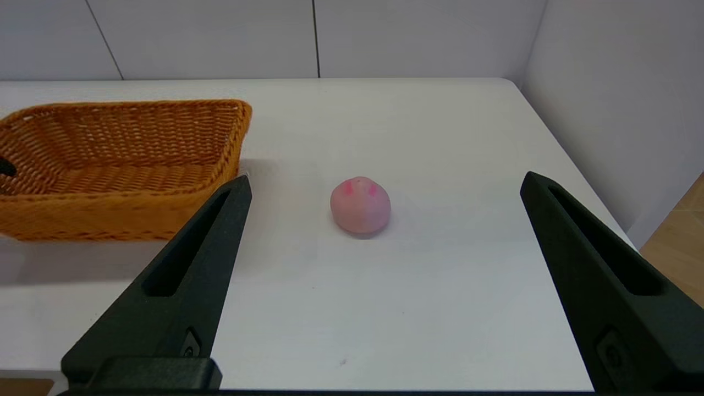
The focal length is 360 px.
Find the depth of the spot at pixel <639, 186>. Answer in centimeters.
roughly 37.7 cm
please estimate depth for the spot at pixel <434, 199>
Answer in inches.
roughly 15.9 in
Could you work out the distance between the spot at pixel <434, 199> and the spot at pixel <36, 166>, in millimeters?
roughly 467 mm
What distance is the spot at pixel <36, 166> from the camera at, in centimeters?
roughly 41.5 cm
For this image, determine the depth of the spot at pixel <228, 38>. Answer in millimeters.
roughly 641 mm
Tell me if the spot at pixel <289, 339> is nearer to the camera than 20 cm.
nope
